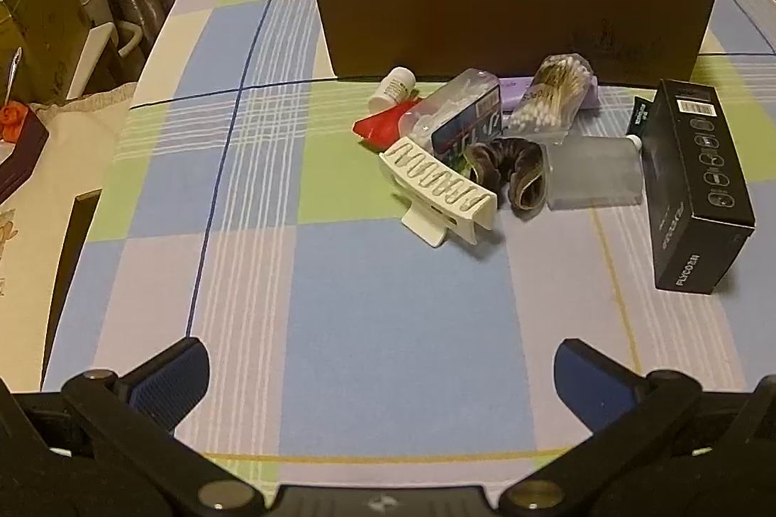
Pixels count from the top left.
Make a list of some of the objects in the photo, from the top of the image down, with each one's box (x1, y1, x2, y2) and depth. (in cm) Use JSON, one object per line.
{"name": "white bottle", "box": [367, 67, 416, 114], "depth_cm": 44.2}
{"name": "clear plastic container", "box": [399, 69, 502, 165], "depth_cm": 36.9}
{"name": "black box", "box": [642, 80, 755, 294], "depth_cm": 25.8}
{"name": "red packet", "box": [353, 97, 421, 152], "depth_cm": 40.9}
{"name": "clear plastic container", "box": [543, 130, 643, 210], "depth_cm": 35.6}

